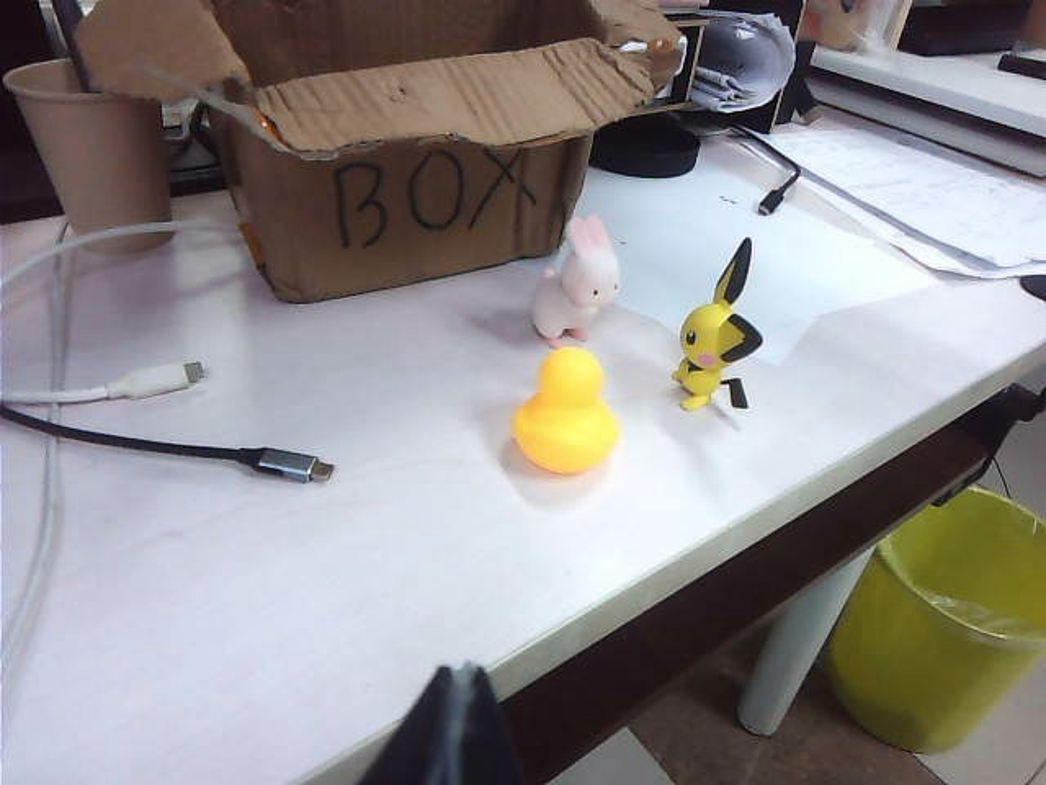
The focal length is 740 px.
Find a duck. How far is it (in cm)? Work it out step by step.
Location: (564, 429)
Edges: (543, 468), (599, 365)
Apparent size = √((599 - 543)² + (468 - 365)²) = 117 px
Actual size ≈ 4.9 cm
Depth = focal length · actual size / apparent size = 740 · 4.9 / 117 = 31.0 cm
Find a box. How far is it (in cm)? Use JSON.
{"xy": [409, 138], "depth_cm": 29.0}
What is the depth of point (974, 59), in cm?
86.3
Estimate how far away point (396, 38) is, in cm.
41.3
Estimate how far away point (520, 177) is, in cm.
41.5
